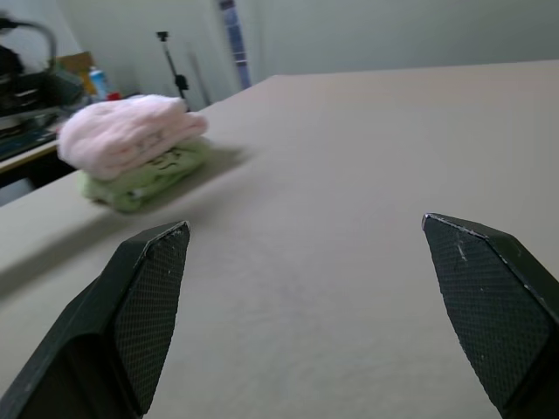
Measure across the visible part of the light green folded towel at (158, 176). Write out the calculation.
True size: about 16.9 cm
Edges: (89, 199), (204, 162)
Apparent size = sqrt((204 - 89)^2 + (199 - 162)^2) = 121 px
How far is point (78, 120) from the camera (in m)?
0.427
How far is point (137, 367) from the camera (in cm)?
6.6
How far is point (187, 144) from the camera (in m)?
0.461
